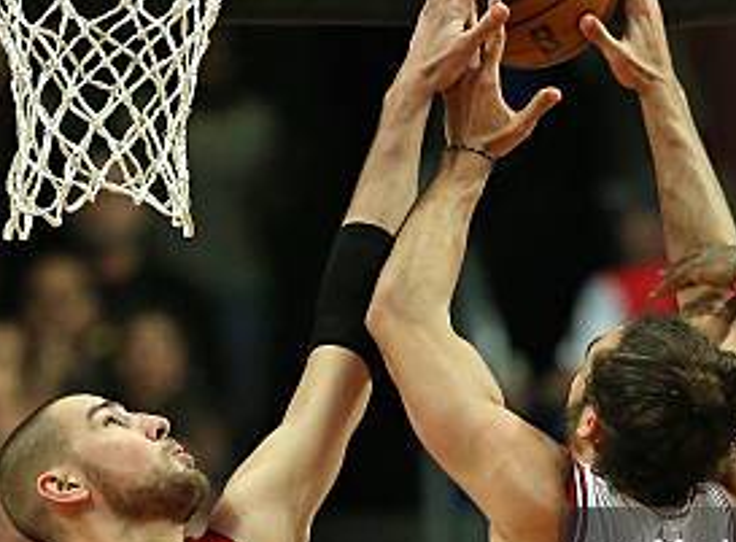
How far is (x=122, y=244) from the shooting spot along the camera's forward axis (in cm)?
2164

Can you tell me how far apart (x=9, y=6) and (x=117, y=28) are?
0.73ft

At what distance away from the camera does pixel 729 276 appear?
37.3ft

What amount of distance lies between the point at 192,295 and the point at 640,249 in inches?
61.5

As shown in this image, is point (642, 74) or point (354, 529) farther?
point (354, 529)

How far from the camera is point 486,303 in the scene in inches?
891

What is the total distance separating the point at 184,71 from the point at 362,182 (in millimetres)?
419

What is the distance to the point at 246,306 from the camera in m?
22.8

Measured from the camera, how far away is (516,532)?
10.6m

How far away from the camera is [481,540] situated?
70.9 feet

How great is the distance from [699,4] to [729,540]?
1085mm

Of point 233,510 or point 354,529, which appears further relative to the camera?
point 354,529

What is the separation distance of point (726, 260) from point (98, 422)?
117cm

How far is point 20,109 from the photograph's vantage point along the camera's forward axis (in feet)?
37.8

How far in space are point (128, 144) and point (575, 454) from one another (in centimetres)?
101

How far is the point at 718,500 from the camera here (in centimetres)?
1104

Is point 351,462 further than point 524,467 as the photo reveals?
Yes

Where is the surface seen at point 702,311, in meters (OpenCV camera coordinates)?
(0.60, 0.07, 11.54)

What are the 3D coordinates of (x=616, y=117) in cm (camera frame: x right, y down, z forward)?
(99, -61, 2563)

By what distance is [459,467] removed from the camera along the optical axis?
10.7m

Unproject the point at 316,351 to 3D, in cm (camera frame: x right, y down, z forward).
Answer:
(-9, 15, 1162)
